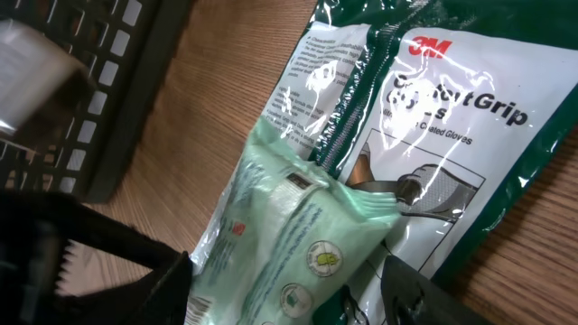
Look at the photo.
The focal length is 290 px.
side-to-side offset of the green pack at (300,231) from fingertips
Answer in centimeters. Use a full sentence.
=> The TCP must translate sideways to align with the green pack at (300,231), by 0.5 centimeters to the right.
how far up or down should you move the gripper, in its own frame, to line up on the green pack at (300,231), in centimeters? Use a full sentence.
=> On the wrist cam picture, the green pack at (300,231) is away from where the fingers aim, vertically, by 0.4 centimeters up.
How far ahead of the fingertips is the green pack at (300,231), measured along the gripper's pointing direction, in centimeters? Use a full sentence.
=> To be level with the green pack at (300,231), the gripper must still advance 1.5 centimeters.
